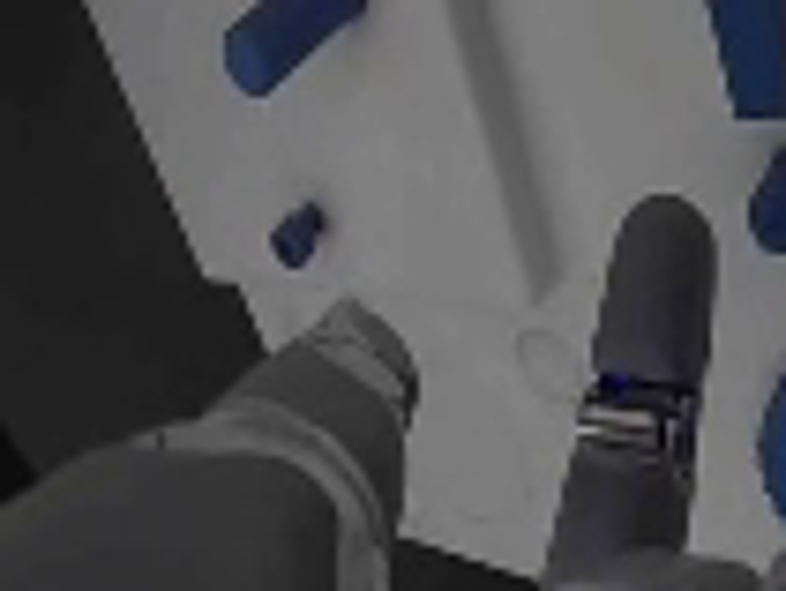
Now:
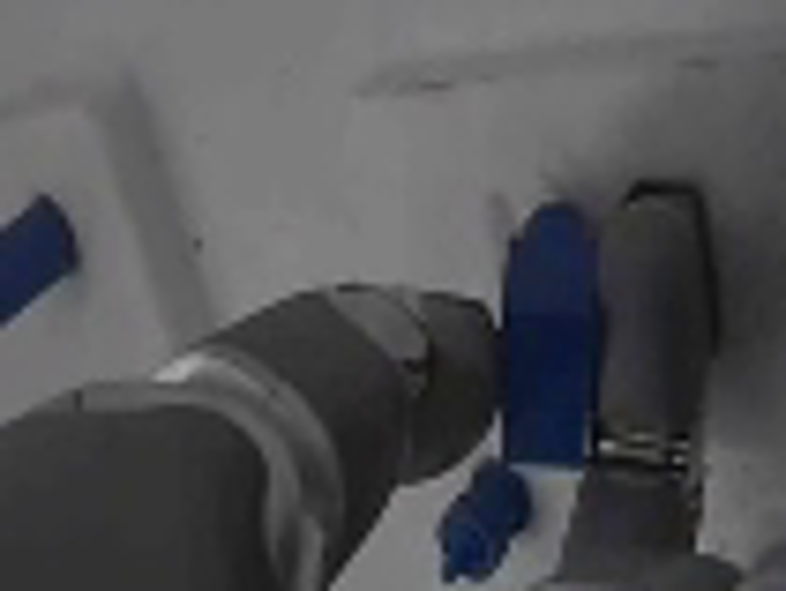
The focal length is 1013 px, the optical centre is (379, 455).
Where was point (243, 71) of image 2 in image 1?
out of view
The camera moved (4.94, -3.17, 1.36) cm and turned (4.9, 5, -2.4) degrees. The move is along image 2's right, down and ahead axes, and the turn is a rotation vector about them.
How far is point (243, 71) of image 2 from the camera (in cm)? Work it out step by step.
Same point in image 1: out of view, so can't triangulate
Depth by eye ≈ 18.4 cm
